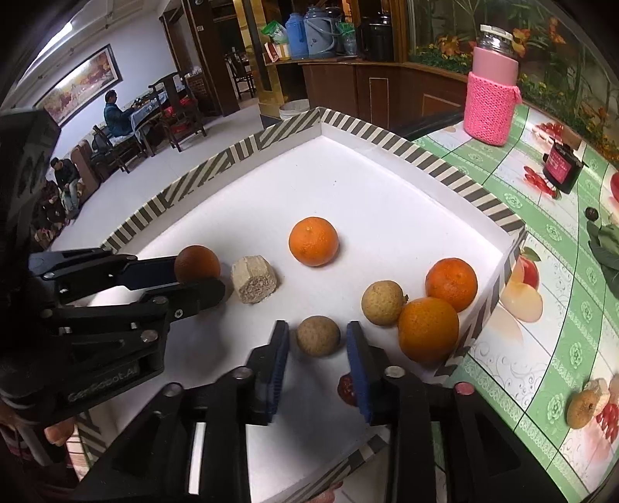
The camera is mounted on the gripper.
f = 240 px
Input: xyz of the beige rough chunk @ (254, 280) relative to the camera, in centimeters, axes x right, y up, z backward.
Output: (-3.4, -0.8, -12.8)
